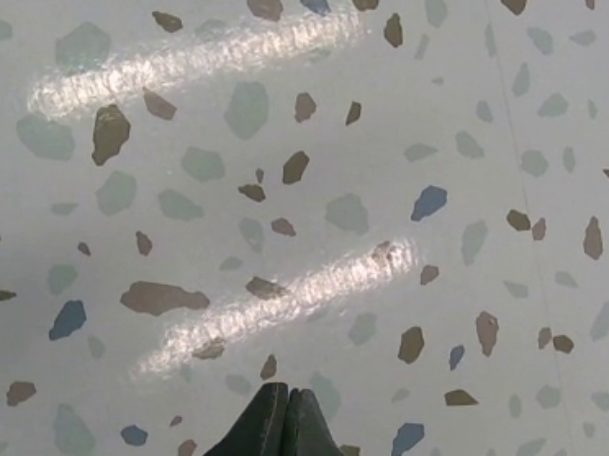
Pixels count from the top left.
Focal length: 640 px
The photo places the surface at (262, 278) at a depth of 0.243 metres.
distance from the surface at (557, 97) to the surface at (67, 334) is roughly 0.227 metres
From the viewpoint of this photo, the surface at (107, 54) is 0.220 metres away.
The estimated depth of the surface at (557, 97) from the camera is 0.288 metres.
The distance from the camera to the surface at (4, 95) is 0.210 metres.
From the lens, the surface at (153, 389) is about 0.231 metres away.
